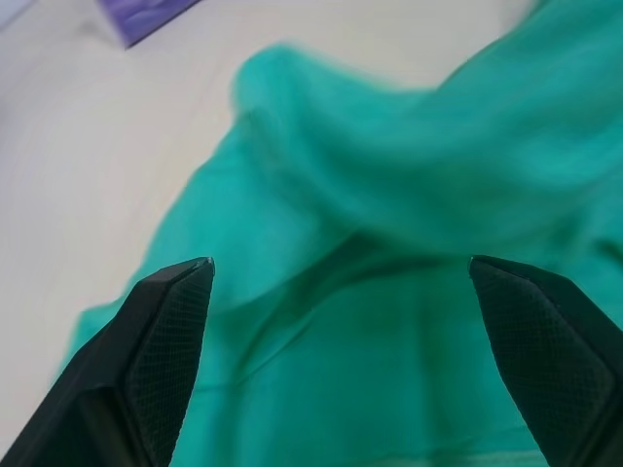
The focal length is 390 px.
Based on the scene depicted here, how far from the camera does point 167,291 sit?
75 mm

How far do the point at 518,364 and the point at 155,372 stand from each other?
0.072 metres

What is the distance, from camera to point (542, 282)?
0.075m

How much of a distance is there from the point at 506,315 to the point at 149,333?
0.241 ft

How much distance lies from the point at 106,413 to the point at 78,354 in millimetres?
12

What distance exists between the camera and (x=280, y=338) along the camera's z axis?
14.6 cm

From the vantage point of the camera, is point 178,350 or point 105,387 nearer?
point 105,387

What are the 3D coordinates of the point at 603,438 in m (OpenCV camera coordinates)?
(0.046, 0.032, 0.059)

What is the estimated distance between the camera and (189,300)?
0.086 meters

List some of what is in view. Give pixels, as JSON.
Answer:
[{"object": "cloth", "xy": [370, 194]}]

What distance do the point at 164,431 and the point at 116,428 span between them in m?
0.013

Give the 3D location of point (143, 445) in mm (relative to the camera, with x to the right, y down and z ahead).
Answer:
(-28, 35, 63)

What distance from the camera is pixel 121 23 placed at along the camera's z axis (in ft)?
1.224

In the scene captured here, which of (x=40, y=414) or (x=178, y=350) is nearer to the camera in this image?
(x=40, y=414)

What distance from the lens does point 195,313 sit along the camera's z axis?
0.293ft

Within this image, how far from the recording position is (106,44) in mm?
407

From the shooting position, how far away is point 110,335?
6.5 centimetres
